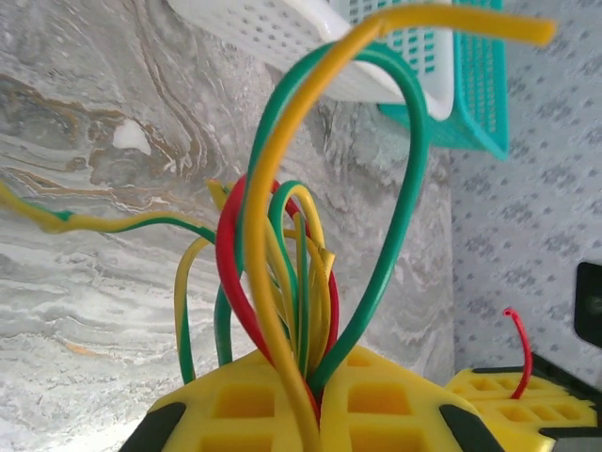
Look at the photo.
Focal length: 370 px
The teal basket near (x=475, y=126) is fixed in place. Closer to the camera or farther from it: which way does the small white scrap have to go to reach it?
Farther
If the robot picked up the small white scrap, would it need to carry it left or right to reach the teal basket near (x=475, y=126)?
Right
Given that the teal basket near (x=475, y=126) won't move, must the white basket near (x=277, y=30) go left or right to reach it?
Right
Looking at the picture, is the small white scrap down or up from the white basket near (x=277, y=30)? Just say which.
Down
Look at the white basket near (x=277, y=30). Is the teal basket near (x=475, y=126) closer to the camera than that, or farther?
Farther
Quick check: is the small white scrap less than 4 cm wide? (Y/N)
Y
